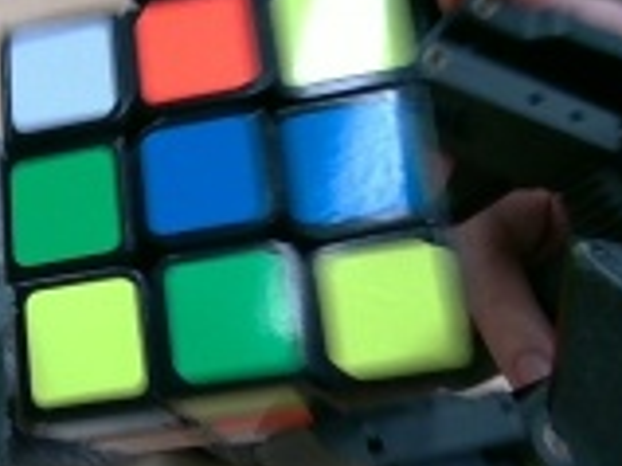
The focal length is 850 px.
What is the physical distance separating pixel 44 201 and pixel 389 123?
5.7 cm

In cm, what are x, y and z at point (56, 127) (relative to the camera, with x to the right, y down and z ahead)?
(-4.3, -1.8, 13.9)

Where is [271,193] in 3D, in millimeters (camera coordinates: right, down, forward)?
(-7, -6, 135)

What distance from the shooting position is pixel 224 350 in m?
0.128

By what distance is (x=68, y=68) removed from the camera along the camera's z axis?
143 mm

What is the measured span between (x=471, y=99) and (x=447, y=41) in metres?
0.018

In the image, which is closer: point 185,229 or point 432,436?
point 185,229

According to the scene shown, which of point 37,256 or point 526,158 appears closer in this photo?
point 37,256

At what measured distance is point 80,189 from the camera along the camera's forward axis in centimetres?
13.6

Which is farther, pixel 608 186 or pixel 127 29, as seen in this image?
pixel 608 186

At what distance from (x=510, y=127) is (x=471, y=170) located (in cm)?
1.8

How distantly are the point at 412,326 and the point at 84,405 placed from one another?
0.169ft

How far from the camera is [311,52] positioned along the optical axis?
0.142 meters

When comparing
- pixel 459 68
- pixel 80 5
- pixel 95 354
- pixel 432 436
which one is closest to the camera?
pixel 95 354

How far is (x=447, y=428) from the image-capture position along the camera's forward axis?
0.691 feet

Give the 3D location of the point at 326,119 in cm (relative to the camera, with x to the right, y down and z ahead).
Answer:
(0.2, -1.8, 13.8)

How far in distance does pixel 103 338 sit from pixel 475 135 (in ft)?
0.324

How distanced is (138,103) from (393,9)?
0.146 feet

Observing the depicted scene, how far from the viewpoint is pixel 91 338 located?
0.129 metres

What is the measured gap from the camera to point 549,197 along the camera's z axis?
225mm

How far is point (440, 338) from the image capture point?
0.423 feet

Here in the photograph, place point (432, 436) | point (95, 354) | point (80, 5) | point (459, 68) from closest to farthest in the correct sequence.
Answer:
point (95, 354)
point (459, 68)
point (432, 436)
point (80, 5)

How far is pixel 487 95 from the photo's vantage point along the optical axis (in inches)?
7.27
